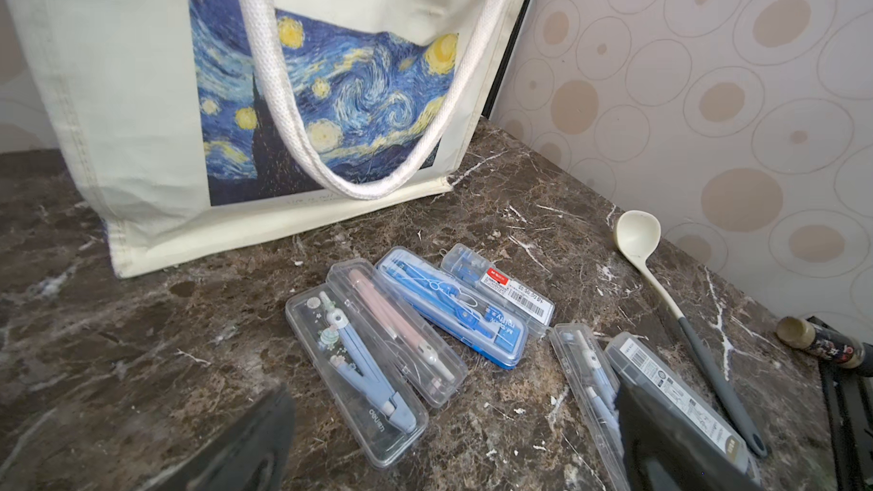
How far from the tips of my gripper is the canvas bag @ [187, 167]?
9 inches
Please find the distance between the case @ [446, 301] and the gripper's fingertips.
8 inches
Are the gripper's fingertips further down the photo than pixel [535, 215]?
yes
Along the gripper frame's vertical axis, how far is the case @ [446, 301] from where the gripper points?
down: 5 inches
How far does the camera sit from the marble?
8 inches
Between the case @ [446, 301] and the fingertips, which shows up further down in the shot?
the fingertips
